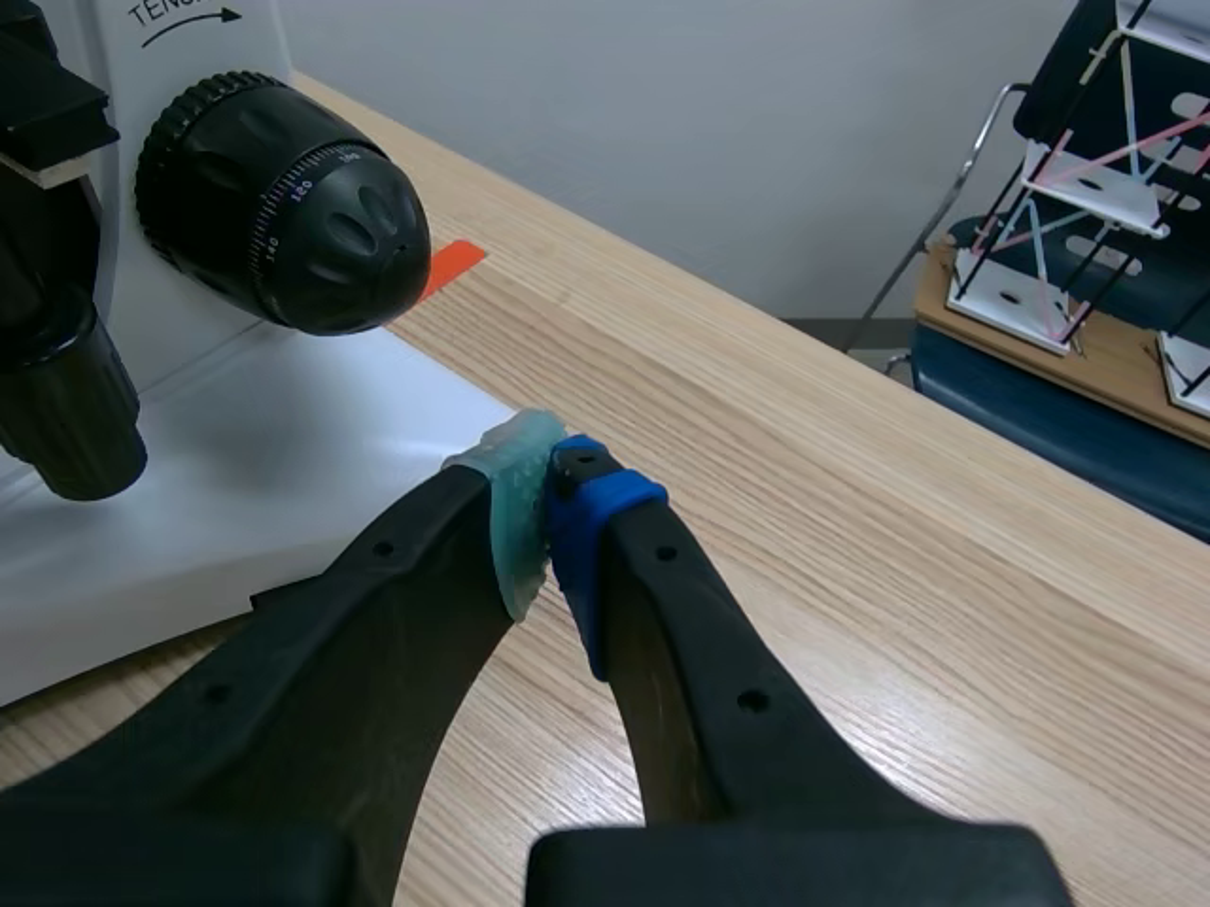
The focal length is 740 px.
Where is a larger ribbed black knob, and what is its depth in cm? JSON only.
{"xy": [267, 197], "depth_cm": 16.4}
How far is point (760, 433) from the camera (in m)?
0.34
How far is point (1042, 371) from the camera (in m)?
0.89
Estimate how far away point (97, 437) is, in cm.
15.7
